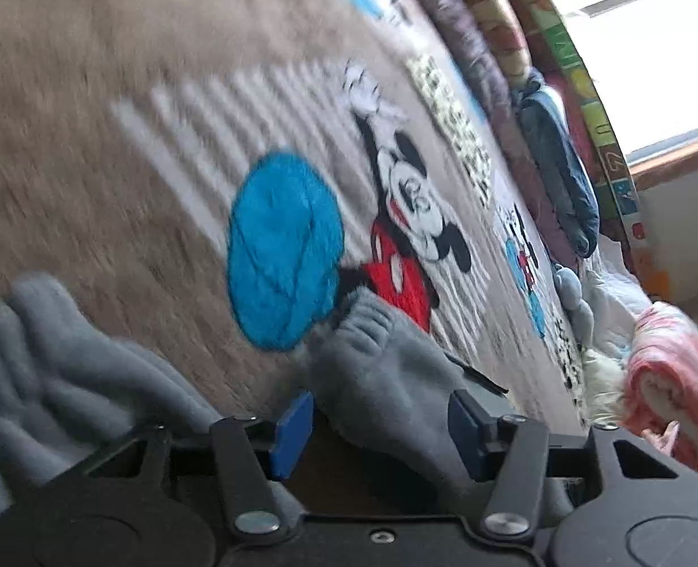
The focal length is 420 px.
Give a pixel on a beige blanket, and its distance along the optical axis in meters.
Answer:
(70, 108), 0.130 meters

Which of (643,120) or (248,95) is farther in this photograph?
(643,120)

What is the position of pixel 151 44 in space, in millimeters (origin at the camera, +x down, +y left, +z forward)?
(-123, 104, 175)

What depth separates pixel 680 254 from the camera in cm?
150.8

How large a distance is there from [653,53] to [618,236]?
0.838m

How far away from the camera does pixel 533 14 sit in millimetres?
1211

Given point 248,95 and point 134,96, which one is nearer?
point 134,96

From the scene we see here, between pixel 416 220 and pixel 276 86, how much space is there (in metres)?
0.172

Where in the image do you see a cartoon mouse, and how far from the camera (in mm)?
[409,221], 359 mm

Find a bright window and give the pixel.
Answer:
(692, 34)

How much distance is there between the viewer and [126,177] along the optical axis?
147 mm

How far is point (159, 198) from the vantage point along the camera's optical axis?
0.159 meters

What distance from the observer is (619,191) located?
1.461m

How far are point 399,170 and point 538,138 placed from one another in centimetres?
92.2

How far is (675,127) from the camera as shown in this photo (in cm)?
135.1

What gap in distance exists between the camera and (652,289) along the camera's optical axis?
5.342 ft

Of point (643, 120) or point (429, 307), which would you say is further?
point (643, 120)

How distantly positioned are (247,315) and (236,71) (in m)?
0.153

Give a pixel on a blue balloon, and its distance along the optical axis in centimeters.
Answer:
[285, 249], 21.3 centimeters

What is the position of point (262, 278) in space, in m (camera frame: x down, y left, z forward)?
(-0.002, 0.040, 0.193)

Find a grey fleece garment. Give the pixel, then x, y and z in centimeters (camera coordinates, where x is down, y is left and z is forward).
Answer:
[59, 368], at (2.3, 8.4, 9.9)

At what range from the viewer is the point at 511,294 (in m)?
0.574
